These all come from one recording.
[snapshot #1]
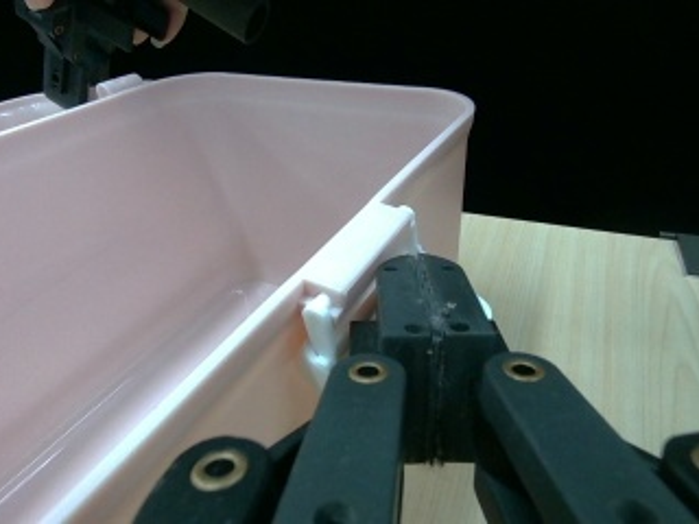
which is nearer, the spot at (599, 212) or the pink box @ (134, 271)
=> pink box @ (134, 271)
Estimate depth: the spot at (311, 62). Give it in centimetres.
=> 88.2
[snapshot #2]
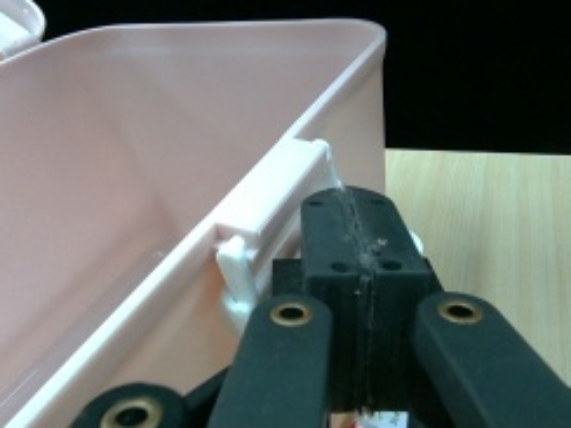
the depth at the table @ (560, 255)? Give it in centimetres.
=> 25.0
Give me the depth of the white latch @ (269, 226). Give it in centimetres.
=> 8.3
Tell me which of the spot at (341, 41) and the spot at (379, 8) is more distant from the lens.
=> spot at (379, 8)
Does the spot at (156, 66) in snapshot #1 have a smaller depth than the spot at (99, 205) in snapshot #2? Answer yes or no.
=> No.
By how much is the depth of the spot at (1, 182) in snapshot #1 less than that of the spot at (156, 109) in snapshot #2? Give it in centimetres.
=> 7.2
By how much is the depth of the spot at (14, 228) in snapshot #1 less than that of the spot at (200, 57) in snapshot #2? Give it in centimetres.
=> 3.5
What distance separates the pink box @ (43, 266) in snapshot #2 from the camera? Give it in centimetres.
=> 24.2
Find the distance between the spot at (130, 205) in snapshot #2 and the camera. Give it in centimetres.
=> 28.1
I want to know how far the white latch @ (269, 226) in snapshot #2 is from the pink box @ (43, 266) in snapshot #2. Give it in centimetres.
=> 19.5
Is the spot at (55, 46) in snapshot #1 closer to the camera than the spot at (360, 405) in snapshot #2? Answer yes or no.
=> No.
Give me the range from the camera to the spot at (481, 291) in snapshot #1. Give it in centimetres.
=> 28.1
